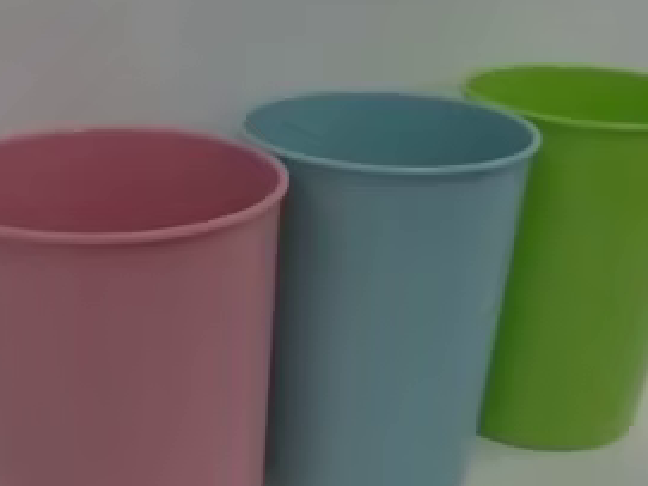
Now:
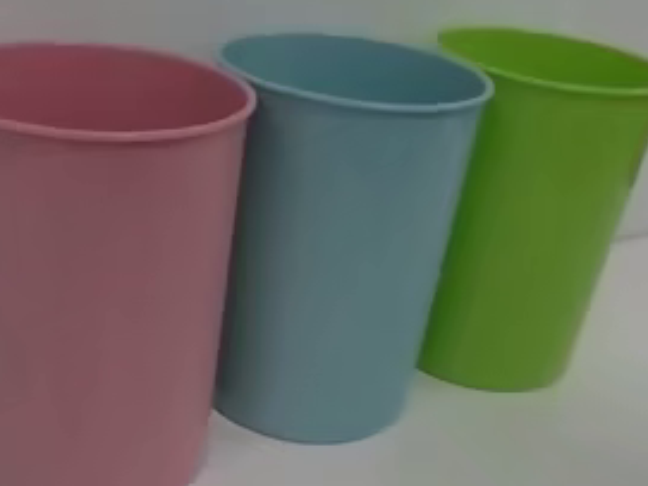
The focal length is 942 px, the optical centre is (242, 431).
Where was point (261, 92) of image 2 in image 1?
[293, 166]
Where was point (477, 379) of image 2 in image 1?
[540, 440]
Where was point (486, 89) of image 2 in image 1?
[533, 140]
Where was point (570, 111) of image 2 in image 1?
[623, 152]
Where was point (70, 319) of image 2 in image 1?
[102, 432]
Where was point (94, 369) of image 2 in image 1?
[131, 482]
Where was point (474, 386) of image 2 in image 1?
[538, 448]
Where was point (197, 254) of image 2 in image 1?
[234, 349]
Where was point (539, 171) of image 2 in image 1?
[593, 218]
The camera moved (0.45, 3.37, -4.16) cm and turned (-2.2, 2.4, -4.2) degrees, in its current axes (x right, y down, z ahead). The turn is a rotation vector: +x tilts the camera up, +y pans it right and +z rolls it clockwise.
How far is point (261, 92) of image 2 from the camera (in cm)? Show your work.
In image 1: (293, 166)
Lens distortion: small
Without the rotation = (293, 166) rotated by (2.2, -2.4, 4.2) degrees = (275, 130)
Disparity in y = 130 - 92 = 38 px
Pixels from centre = 130 - 431 = -301 px
Depth = (focal length × move down - pixels from centre × move ahead) / disparity = (942 × 3.37 - (-301) × (-4.16)) / 38 = (3174.54 - 1252.16) / 38 = 1922.38 / 38 = 50.6 cm
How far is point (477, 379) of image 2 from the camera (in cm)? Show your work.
In image 1: (540, 440)
Lens distortion: small
Without the rotation = (540, 440) rotated by (2.2, -2.4, 4.2) degrees = (497, 424)
Disparity in y = 424 - 379 = 45 px
Pixels from centre = 424 - 431 = -7 px
Depth = (focal length × move down - pixels from centre × move ahead) / disparity = (942 × 3.37 - (-7) × (-4.16)) / 45 = (3174.54 - 29.12) / 45 = 3145.42 / 45 = 69.9 cm
